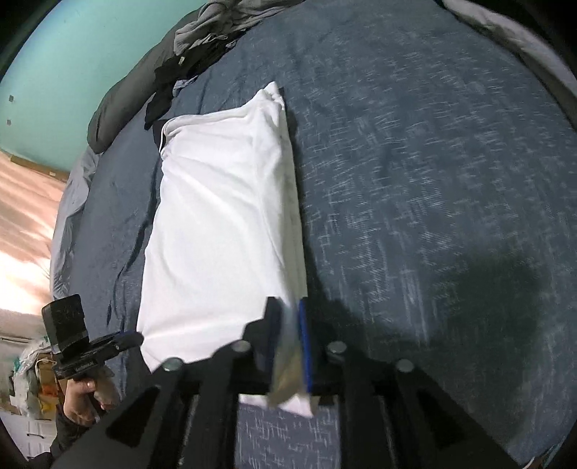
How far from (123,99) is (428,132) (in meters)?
1.195

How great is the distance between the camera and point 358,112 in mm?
178

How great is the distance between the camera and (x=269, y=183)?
172 mm

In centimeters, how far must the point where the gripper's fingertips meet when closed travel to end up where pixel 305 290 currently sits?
2.1

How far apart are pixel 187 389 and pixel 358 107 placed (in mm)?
246

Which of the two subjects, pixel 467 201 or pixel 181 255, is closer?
pixel 467 201

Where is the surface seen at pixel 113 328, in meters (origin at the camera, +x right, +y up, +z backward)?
(-0.361, -0.175, -0.333)

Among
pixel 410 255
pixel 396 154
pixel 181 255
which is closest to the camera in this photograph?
pixel 410 255

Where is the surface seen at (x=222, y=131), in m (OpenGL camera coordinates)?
(-0.078, 0.141, -0.242)

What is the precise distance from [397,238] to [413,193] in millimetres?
35

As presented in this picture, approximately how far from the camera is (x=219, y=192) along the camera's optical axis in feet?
0.672

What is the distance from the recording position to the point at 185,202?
0.236 meters

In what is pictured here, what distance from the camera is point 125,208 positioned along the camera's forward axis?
42.6 cm

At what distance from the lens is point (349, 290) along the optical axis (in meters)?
0.137

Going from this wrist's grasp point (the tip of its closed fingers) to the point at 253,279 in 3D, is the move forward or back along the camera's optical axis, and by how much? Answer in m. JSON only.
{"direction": "forward", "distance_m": 0.027}

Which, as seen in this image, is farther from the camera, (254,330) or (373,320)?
(373,320)

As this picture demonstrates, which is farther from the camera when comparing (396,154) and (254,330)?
(396,154)

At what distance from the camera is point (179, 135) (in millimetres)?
275

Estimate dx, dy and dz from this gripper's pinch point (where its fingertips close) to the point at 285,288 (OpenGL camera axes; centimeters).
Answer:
(-0.1, 1.0, -0.5)

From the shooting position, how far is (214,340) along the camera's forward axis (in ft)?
0.505

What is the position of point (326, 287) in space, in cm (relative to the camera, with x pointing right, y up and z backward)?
(2.8, -2.9, -14.7)

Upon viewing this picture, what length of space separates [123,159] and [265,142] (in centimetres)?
73.5

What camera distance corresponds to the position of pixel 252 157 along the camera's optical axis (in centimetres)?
19.7

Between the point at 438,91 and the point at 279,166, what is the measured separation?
166 millimetres

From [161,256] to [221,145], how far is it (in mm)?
150

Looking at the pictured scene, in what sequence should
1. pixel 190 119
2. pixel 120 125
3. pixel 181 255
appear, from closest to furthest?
pixel 181 255 < pixel 190 119 < pixel 120 125

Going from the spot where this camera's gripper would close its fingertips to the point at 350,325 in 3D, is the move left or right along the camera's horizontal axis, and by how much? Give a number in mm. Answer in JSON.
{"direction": "right", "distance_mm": 40}
